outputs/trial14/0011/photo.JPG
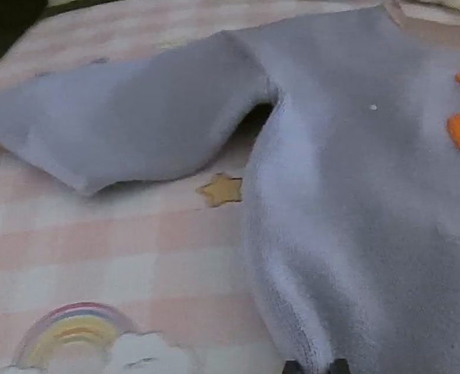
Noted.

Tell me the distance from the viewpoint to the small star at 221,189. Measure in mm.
235 millimeters

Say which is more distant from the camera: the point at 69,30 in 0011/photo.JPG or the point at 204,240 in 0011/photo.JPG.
the point at 69,30 in 0011/photo.JPG

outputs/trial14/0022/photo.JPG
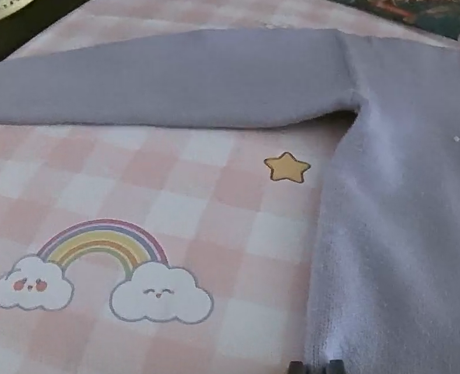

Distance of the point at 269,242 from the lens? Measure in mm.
205 millimeters

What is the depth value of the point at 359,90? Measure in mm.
286 millimeters

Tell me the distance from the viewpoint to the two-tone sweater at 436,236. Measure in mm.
200 millimeters

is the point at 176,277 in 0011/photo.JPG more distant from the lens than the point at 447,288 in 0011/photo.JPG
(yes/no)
yes

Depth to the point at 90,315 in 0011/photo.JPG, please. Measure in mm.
188 millimeters

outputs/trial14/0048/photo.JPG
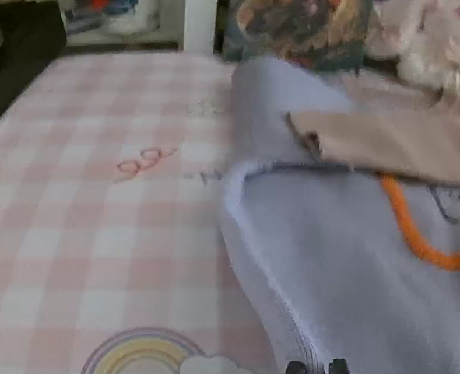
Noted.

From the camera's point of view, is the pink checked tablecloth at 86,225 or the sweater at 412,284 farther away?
the pink checked tablecloth

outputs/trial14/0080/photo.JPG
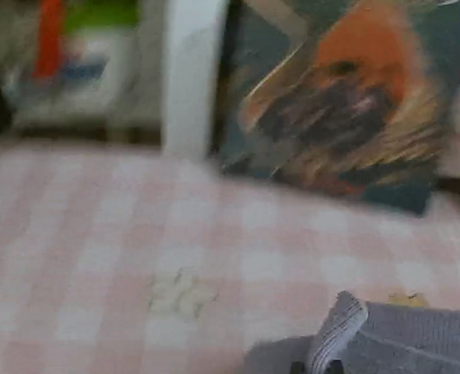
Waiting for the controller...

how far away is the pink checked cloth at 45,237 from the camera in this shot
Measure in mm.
271 millimeters

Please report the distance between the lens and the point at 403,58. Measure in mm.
282 millimeters

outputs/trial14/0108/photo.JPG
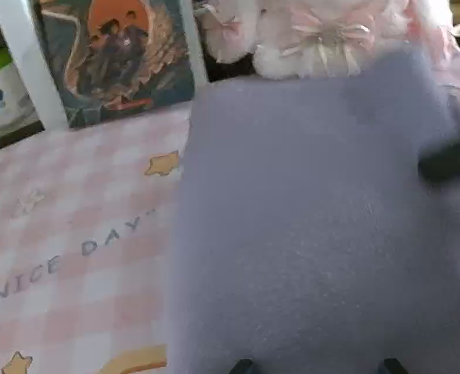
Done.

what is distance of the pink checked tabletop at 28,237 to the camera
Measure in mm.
335 millimeters

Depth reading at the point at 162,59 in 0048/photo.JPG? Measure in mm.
514 millimeters

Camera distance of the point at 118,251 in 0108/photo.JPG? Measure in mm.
289 millimeters

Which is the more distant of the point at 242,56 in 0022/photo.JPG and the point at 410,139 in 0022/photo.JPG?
the point at 242,56 in 0022/photo.JPG

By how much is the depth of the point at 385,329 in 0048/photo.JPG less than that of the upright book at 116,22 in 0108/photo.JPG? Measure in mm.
203 millimeters

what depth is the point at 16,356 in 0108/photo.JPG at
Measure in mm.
239 millimeters

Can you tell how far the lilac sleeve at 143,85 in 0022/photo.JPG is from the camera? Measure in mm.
298 millimeters

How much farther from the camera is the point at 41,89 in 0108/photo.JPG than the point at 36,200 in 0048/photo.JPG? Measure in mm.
178 millimeters

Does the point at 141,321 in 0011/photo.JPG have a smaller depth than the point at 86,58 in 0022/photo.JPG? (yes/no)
yes

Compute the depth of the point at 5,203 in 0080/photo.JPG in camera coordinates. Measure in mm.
298 millimeters

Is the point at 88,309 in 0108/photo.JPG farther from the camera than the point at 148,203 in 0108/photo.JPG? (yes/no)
no

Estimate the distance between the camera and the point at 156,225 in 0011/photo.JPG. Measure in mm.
222 millimeters

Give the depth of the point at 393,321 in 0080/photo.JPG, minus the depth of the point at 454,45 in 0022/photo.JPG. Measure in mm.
-206 millimeters

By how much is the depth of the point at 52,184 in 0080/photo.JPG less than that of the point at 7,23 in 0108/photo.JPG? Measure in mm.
109 millimeters

